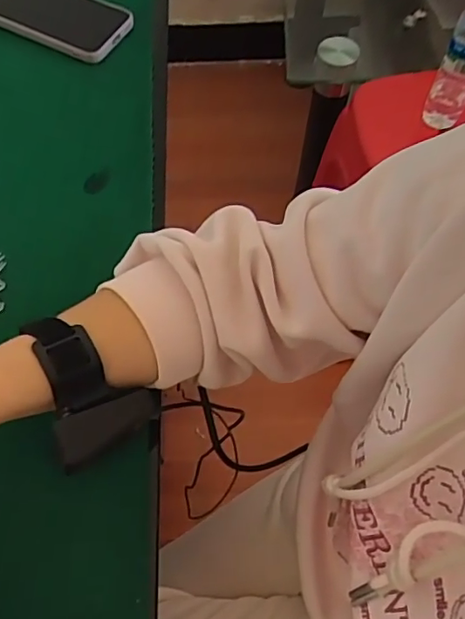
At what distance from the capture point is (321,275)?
36.6 cm

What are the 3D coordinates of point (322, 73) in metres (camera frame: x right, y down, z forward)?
(0.160, -0.419, 1.053)

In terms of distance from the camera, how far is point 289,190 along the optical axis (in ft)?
4.77

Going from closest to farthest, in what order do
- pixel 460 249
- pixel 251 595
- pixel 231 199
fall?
pixel 460 249 < pixel 251 595 < pixel 231 199

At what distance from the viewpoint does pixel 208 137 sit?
148.4 centimetres

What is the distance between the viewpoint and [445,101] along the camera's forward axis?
3.064 feet

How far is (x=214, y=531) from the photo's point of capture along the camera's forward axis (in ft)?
1.95

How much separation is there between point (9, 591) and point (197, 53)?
150.6cm

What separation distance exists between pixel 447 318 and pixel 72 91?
45.0 centimetres

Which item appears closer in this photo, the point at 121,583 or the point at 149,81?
the point at 121,583

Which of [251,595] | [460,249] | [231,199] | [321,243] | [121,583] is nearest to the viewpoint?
[460,249]

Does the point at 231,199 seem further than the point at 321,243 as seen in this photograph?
Yes

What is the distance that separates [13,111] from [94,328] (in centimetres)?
31.5

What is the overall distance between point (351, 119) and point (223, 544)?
2.483 ft

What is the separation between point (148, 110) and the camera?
58.3 centimetres

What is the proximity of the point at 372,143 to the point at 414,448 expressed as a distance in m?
0.87

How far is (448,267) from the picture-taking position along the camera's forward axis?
0.29m

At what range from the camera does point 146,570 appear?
1.584 ft

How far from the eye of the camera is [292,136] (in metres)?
1.43

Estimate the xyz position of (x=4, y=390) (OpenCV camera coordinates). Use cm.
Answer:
(-13.4, 4.8, 33.1)

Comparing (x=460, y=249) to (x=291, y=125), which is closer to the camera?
(x=460, y=249)

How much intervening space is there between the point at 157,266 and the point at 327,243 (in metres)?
0.12

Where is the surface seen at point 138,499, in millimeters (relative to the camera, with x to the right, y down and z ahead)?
(-83, 169, 494)
